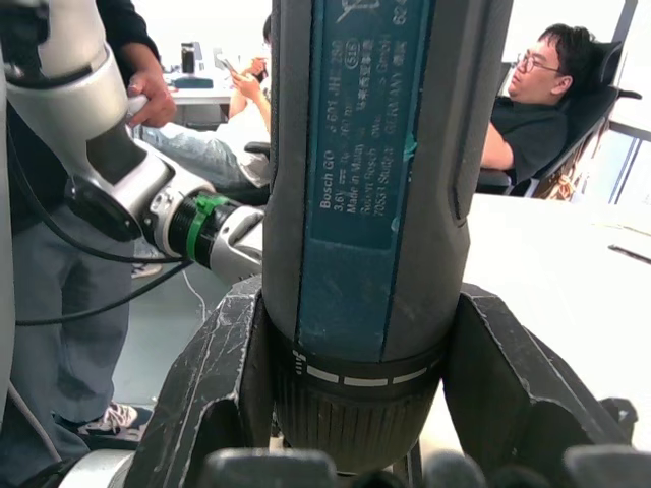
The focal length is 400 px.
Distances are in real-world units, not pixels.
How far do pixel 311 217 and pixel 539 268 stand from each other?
460 millimetres

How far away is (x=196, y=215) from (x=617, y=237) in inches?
22.18

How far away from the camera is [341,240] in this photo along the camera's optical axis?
63 mm

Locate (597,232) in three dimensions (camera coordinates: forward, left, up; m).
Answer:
(0.567, -0.381, 0.018)

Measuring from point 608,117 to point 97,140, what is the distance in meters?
1.396

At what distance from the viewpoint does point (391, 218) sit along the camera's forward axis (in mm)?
61

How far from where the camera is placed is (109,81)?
10.25 inches

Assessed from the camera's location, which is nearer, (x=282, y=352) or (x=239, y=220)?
(x=282, y=352)

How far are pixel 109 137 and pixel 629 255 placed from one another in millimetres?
583

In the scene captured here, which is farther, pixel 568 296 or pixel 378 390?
pixel 568 296

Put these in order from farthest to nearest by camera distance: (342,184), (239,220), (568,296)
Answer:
(568,296) → (239,220) → (342,184)

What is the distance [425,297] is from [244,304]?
0.033 m

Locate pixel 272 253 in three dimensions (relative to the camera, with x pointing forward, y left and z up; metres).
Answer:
(0.069, 0.010, -0.002)

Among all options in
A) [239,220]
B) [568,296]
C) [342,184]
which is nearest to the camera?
[342,184]

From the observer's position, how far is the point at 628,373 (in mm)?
306

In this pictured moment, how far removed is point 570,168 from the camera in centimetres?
125.5

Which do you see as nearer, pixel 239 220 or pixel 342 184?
pixel 342 184

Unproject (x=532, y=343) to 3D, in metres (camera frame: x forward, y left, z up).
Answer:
(0.066, -0.033, -0.016)

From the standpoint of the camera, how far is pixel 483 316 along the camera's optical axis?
70mm

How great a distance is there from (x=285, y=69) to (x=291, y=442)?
0.251 ft

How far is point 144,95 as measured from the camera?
63.2 centimetres

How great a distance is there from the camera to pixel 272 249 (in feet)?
0.227

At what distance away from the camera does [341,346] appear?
0.228 ft
